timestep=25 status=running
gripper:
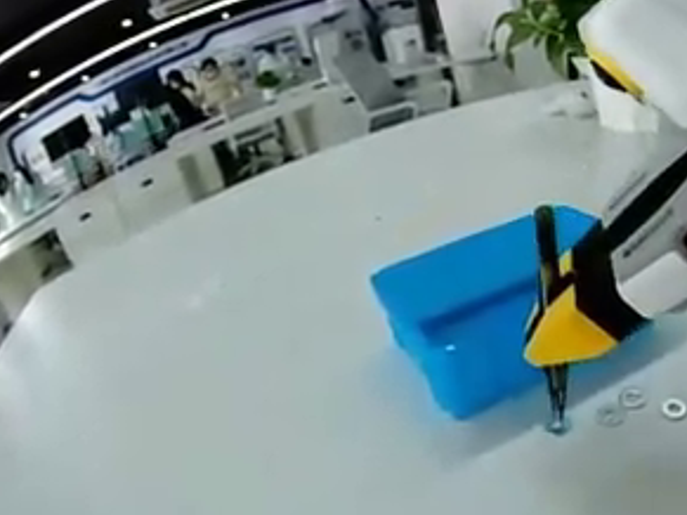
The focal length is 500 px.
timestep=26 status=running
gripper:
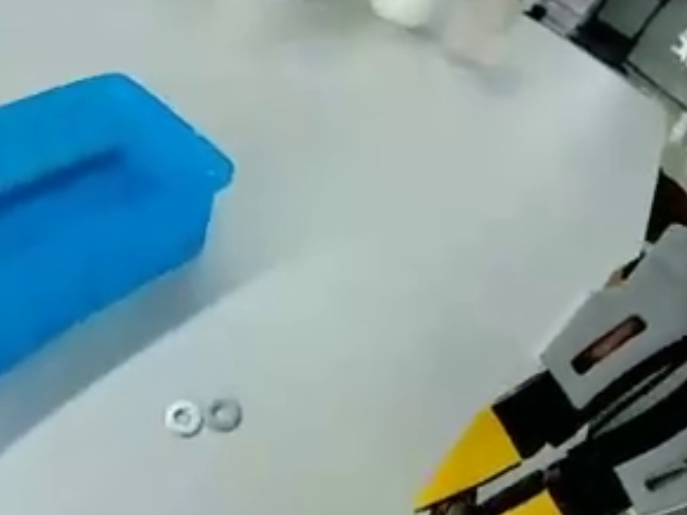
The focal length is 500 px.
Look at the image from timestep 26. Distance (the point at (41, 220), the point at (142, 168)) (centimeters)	6.6
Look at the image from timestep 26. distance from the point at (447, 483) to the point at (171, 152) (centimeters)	20.8
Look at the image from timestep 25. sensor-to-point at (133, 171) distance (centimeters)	265.1
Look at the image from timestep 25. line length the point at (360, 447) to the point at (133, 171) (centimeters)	273.1
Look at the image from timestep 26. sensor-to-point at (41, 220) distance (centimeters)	23.5
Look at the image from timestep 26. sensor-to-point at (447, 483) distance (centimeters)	15.6
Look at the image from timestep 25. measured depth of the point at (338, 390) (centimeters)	34.1
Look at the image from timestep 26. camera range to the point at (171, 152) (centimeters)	25.1
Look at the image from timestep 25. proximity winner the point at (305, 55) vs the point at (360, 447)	point at (360, 447)
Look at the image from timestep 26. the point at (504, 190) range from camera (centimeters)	42.3
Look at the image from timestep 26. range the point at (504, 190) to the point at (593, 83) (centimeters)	80.0
